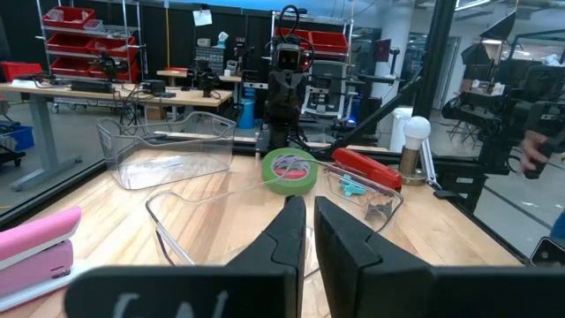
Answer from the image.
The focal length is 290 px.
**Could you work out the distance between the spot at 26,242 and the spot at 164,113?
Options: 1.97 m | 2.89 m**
1.97 m

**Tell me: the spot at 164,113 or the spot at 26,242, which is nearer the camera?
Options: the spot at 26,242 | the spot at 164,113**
the spot at 26,242

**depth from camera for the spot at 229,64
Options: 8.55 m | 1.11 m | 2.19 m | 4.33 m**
4.33 m

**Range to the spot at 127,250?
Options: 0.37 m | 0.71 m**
0.37 m

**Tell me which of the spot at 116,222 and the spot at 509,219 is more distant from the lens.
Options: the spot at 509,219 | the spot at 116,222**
the spot at 509,219

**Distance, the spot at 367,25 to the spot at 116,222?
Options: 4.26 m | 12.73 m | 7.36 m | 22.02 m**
4.26 m

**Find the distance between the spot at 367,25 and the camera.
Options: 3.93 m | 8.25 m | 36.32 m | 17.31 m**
3.93 m

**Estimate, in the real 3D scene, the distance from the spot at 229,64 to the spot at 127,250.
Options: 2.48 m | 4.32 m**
4.32 m

